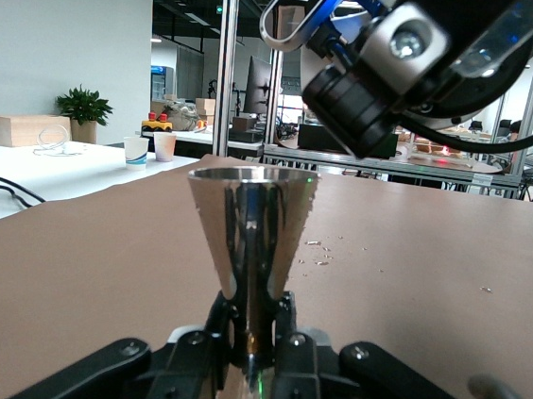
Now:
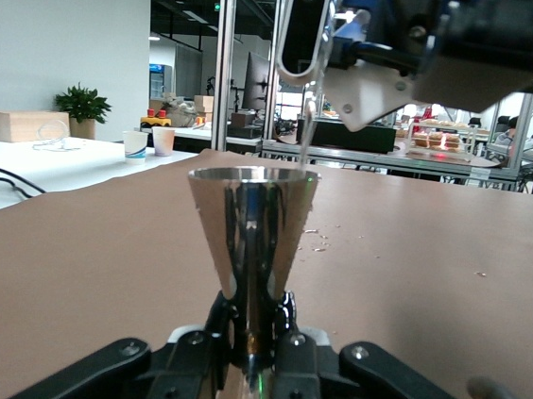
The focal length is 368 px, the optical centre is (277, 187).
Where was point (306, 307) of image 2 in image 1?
[309, 326]
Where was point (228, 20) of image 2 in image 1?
[230, 22]
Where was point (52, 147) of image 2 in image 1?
[53, 152]
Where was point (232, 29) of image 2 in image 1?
[234, 32]
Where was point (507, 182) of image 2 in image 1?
[509, 188]
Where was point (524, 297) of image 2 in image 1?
[530, 314]
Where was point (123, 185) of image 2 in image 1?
[123, 193]
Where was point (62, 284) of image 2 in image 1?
[61, 301]
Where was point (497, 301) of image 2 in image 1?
[502, 318]
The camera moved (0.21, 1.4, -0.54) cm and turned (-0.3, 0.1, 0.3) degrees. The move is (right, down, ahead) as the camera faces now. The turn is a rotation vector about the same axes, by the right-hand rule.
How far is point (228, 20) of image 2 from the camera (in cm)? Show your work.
In image 1: (230, 22)
Lens distortion: small
With the camera's turn undone = (230, 22) rotated by (0.3, -0.1, -0.3) degrees = (228, 20)
Parallax in x = 228 - 228 = 0 px, too small to triangulate
Depth by eye ≈ 115.9 cm
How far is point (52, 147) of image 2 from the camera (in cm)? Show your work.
In image 1: (53, 152)
Lens distortion: small
With the camera's turn undone = (53, 152) rotated by (0.3, -0.1, -0.3) degrees = (52, 151)
Parallax in y = 151 - 147 = 4 px, too small to triangulate
Depth by eye ≈ 112.1 cm
